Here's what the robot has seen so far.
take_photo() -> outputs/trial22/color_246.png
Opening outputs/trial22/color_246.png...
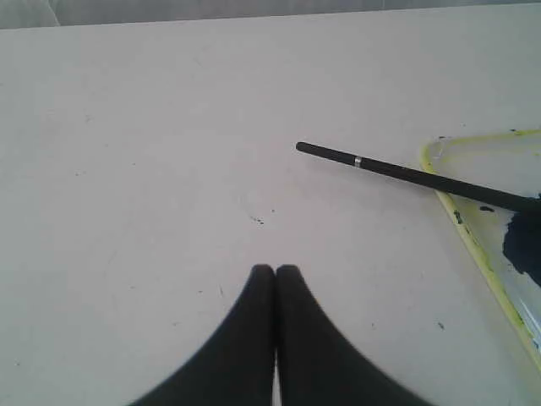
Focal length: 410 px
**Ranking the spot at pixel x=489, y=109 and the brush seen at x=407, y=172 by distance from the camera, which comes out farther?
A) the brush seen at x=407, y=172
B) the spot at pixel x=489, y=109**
B)

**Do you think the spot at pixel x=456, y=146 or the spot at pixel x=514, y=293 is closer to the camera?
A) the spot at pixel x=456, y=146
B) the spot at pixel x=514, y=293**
B)

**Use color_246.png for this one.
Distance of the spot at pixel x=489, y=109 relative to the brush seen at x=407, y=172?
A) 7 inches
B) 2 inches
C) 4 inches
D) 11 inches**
A)

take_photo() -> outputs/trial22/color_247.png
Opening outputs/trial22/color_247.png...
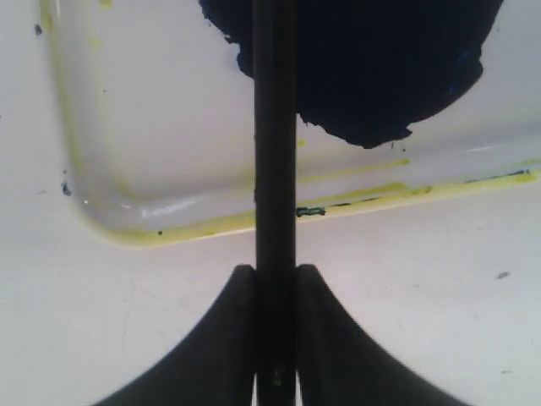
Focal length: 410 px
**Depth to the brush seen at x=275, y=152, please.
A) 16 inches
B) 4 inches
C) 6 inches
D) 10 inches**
B)

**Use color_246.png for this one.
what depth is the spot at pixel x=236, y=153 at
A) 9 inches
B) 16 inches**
B)

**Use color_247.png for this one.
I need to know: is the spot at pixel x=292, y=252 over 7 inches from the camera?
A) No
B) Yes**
A)

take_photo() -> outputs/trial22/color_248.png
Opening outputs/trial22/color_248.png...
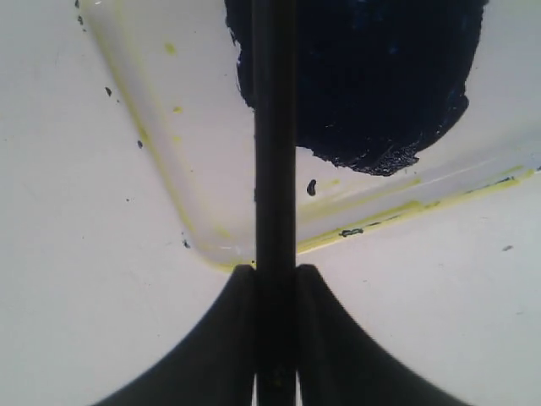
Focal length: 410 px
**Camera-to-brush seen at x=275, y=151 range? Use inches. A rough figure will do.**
4 inches

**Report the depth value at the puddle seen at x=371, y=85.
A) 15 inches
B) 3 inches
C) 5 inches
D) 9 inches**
D)

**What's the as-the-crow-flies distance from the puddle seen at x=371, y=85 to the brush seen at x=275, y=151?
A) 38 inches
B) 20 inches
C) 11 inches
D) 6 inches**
D)

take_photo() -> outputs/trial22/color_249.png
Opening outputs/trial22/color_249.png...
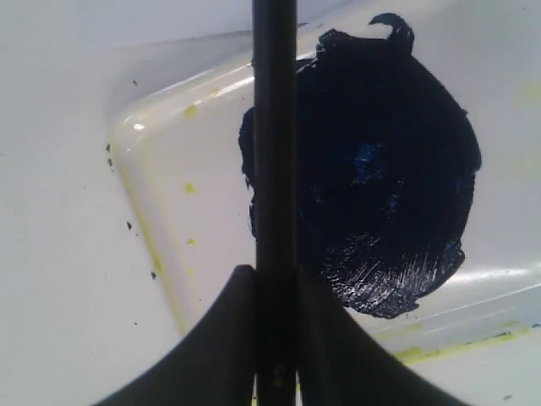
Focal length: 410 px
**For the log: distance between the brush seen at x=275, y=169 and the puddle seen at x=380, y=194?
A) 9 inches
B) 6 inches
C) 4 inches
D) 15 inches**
B)

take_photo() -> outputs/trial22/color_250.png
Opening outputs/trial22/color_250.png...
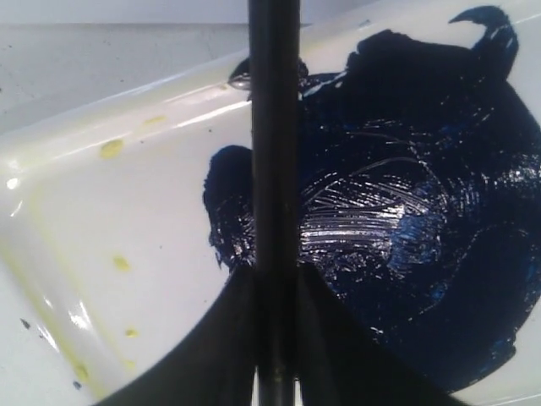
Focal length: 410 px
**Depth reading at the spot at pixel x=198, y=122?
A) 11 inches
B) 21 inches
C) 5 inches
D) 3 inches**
C)

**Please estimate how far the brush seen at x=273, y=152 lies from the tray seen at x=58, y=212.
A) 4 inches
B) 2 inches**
A)

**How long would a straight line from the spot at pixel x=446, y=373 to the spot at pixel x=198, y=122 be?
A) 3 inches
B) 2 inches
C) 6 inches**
C)

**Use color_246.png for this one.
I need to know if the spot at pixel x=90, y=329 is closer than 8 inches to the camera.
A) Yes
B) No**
B)

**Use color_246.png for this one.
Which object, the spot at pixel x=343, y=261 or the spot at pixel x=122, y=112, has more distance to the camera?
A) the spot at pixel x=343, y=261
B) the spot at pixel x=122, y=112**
B)

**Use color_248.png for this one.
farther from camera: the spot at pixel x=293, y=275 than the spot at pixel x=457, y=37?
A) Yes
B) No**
B)

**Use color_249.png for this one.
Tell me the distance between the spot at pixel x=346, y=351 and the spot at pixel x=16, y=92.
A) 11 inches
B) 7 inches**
A)

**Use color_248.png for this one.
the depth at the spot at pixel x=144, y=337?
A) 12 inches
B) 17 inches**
A)

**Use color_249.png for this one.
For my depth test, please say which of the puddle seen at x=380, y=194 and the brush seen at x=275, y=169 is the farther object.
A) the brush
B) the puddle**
B)

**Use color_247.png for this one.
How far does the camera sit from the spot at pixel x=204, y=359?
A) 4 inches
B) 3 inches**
B)

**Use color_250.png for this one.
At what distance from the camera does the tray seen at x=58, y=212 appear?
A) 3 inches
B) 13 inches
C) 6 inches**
C)

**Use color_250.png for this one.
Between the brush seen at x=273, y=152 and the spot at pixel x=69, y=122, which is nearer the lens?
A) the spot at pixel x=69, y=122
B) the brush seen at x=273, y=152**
B)

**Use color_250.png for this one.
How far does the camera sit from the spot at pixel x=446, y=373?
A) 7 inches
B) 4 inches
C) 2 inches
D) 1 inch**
A)

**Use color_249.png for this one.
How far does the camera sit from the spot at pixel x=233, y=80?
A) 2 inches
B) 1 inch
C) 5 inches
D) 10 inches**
D)

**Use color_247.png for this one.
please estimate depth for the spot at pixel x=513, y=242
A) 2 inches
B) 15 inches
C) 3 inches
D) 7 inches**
D)

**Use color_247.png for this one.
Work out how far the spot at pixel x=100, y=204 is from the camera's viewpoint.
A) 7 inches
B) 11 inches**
A)

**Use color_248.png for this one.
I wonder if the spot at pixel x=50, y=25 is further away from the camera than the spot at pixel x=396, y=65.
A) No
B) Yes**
B)

